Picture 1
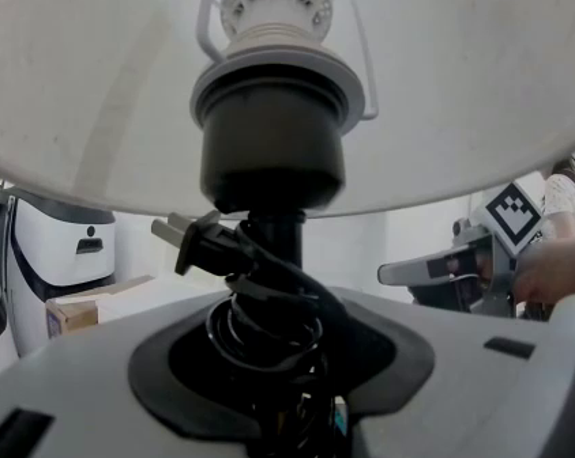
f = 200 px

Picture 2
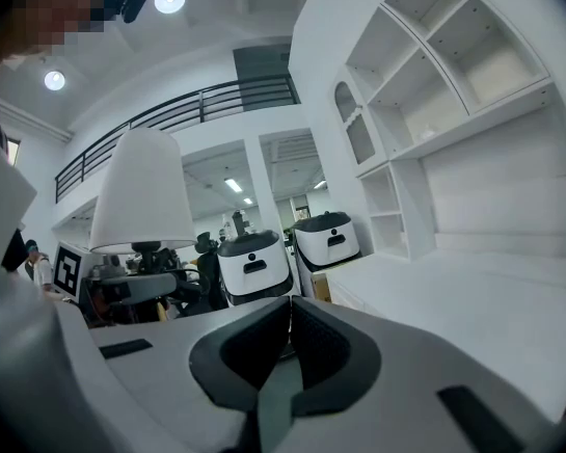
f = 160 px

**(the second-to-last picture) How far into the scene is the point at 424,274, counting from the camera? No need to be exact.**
0.21 metres

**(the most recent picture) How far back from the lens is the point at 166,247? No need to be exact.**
0.21 metres

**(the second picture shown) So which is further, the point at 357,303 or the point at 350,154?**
the point at 350,154

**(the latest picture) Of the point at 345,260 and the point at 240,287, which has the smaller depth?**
the point at 240,287

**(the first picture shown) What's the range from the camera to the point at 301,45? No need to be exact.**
0.07 metres

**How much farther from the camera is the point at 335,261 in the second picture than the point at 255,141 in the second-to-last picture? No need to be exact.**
1.18 metres

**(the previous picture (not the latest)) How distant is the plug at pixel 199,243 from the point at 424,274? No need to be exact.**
0.23 metres

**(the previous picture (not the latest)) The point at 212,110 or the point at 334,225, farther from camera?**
the point at 334,225

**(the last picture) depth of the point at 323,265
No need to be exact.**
1.26 metres

